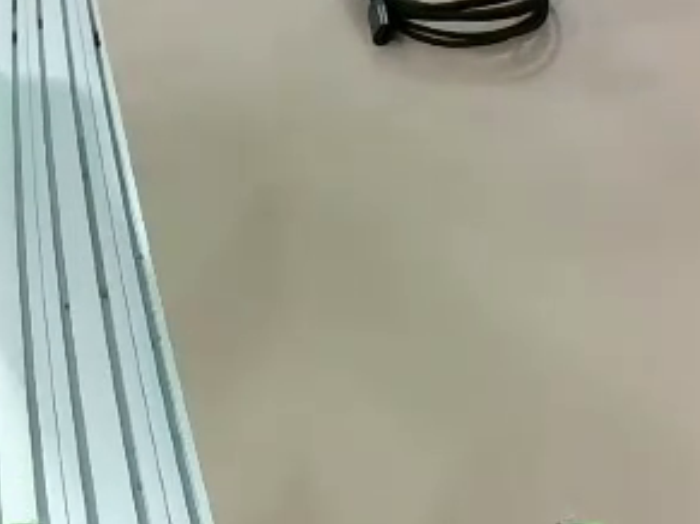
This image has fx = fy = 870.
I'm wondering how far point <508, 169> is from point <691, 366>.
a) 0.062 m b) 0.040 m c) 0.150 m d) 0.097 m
c
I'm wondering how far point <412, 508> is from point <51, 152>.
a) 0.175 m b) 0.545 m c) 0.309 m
b
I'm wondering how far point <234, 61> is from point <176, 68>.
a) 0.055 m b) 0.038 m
b
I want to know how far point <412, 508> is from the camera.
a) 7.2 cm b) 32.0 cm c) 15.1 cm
b
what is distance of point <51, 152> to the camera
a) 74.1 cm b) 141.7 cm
a
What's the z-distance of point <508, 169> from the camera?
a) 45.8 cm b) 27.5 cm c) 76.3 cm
a
